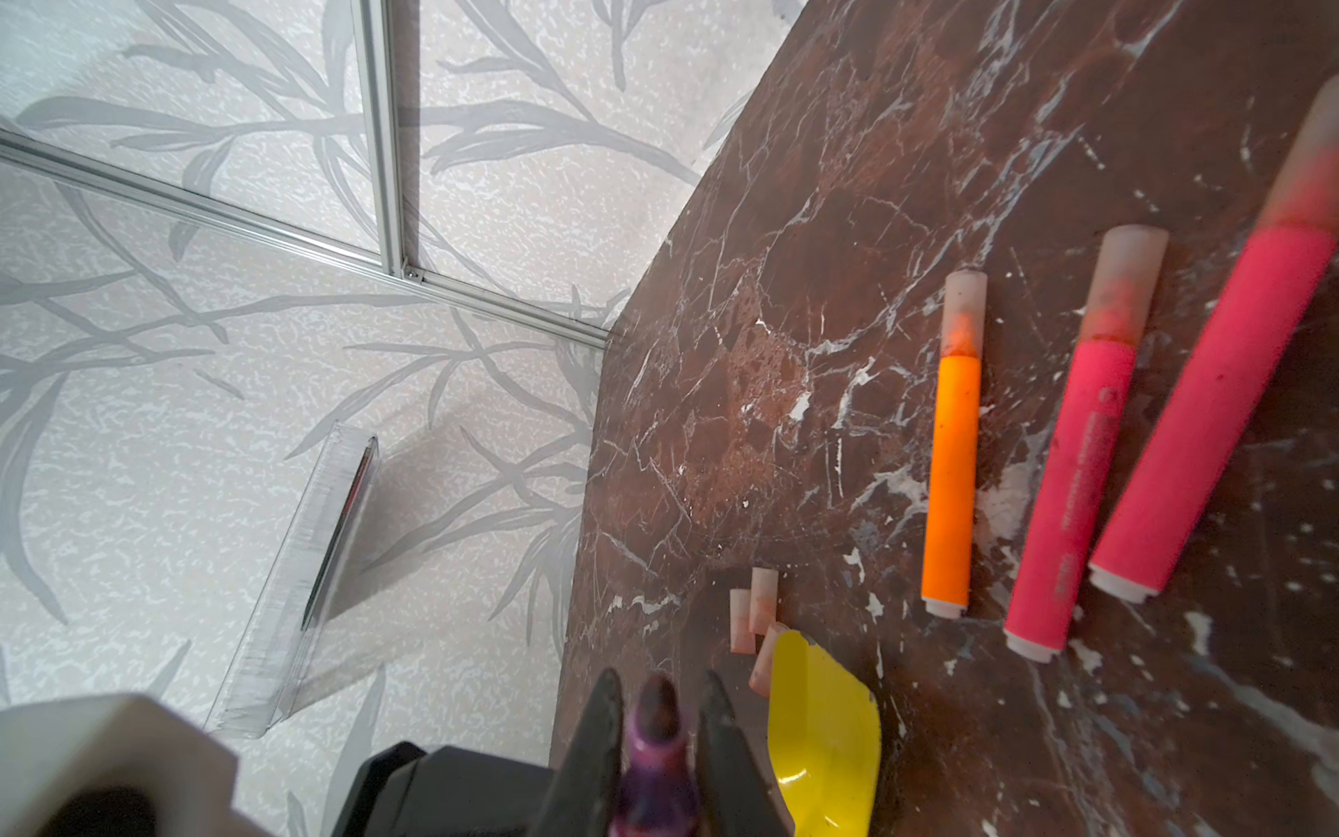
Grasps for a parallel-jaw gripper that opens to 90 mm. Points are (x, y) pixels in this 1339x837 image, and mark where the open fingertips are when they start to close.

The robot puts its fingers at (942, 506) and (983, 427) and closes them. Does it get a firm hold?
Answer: No

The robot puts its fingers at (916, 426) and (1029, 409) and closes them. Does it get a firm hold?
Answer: Yes

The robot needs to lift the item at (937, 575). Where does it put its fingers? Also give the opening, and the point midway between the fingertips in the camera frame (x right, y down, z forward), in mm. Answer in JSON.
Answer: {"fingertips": [[928, 441], [1009, 435]], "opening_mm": 34, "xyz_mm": [130, 6, 195]}

